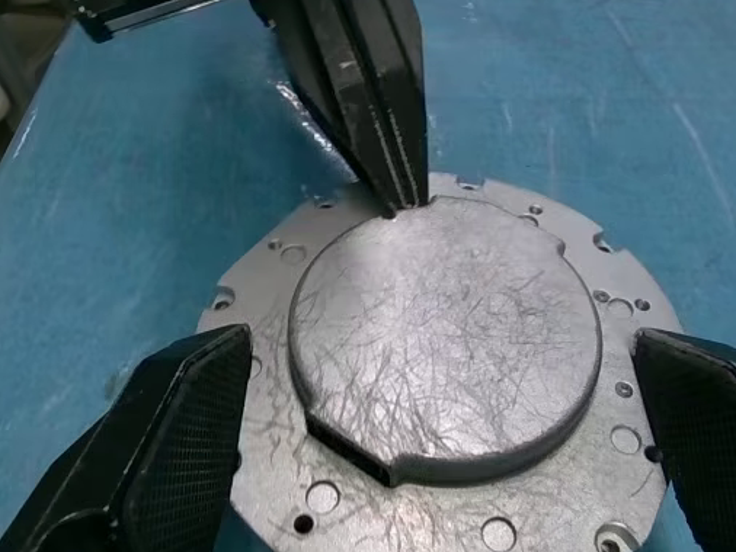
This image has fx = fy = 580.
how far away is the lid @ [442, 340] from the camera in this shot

0.098 metres

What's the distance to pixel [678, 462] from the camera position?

0.087 metres

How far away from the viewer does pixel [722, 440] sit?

0.076 metres

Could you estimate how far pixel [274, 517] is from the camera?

0.085 metres

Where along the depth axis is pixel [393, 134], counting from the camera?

0.119 metres

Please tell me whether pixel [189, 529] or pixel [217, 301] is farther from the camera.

Pixel [217, 301]

